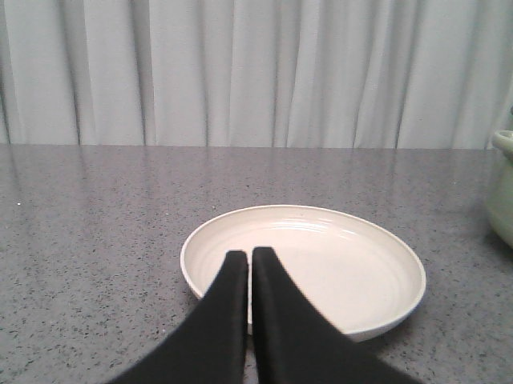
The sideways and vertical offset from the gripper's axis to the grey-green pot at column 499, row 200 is 0.246 metres right and 0.092 metres down.
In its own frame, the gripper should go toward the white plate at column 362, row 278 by 0.101 metres right and 0.135 metres down.
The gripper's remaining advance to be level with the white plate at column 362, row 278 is 0.180 metres.
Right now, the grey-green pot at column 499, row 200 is 0.358 metres from the gripper tips.
